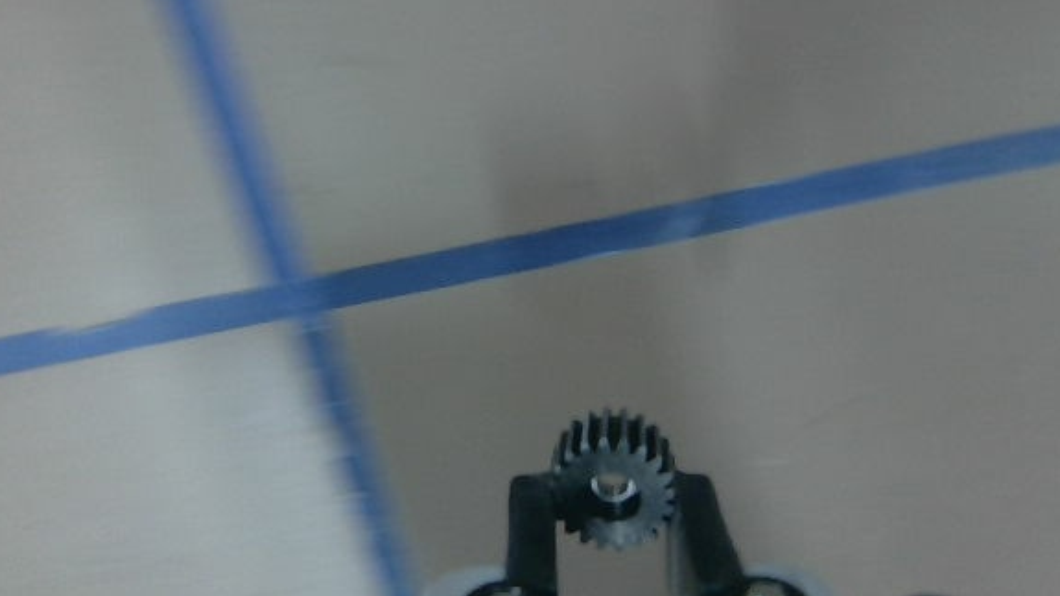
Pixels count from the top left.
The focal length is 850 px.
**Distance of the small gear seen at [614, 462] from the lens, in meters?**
Looks like 0.147 m.

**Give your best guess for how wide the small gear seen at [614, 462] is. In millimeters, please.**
My estimate is 20 mm.

